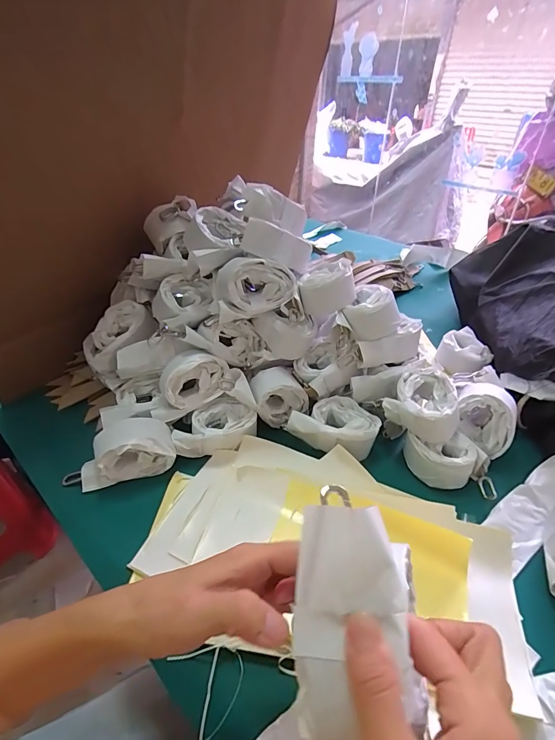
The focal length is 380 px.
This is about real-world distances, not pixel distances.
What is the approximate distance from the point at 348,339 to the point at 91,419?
15.78 inches

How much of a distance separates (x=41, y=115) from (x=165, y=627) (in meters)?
0.354

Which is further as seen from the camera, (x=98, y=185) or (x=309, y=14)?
(x=309, y=14)

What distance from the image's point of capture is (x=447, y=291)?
1.010 m

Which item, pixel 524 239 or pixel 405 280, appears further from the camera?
pixel 405 280

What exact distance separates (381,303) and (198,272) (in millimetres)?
256

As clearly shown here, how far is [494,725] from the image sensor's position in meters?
0.148

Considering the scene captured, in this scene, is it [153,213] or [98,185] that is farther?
[153,213]

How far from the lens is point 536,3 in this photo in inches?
67.46

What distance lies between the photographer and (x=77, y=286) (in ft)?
1.897

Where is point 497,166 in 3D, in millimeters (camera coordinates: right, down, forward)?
(1191, -1104, 2055)

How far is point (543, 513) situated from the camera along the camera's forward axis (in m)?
0.462

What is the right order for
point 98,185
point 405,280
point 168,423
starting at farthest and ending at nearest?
point 405,280, point 168,423, point 98,185

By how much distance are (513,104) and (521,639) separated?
2.780m

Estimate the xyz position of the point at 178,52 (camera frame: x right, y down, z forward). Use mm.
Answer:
(-149, -478, 571)

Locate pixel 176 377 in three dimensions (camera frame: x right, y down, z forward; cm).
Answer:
(-13.4, 0.9, 50.1)

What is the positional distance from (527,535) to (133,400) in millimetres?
533

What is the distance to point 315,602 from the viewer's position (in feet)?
0.602

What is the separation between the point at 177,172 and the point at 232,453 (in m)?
0.886

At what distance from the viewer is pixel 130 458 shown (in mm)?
482

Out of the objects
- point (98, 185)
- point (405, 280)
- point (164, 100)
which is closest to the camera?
point (98, 185)

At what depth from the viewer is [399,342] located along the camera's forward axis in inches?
20.82

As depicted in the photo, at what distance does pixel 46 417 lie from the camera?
1.916 feet
